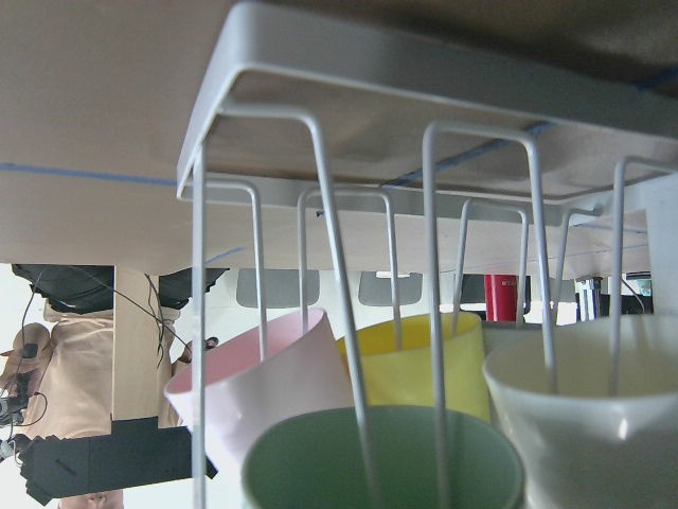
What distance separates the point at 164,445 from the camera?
117.0 cm

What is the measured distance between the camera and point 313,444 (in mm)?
159

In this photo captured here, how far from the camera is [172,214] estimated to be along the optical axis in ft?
1.023

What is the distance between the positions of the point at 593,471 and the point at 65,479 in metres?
1.237

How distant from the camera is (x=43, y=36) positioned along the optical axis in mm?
114

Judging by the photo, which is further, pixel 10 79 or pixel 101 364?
pixel 101 364

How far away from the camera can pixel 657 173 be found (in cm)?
24.0

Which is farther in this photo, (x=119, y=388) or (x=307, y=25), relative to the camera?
(x=119, y=388)

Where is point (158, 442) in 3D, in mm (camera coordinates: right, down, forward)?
(-428, 438, 1164)

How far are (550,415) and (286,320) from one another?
0.144 metres

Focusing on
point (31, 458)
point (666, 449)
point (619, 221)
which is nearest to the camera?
point (666, 449)

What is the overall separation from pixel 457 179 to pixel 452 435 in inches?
5.28

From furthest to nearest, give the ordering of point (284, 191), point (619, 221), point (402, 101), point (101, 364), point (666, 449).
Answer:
point (101, 364), point (284, 191), point (619, 221), point (402, 101), point (666, 449)

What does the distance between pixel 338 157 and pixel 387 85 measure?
0.097 m

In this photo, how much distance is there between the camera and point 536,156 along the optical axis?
0.536 ft

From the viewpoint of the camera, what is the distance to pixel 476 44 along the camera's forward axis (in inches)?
4.79

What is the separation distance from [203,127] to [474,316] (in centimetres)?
16.4

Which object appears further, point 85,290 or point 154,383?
point 85,290

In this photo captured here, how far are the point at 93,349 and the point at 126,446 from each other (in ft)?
1.728

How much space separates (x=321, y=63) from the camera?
0.104 meters

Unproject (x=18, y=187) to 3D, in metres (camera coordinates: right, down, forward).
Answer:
(-0.156, -0.034, 0.239)

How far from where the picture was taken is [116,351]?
1.175 metres

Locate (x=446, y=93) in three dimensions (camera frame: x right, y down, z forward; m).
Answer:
(0.025, -0.039, 0.117)
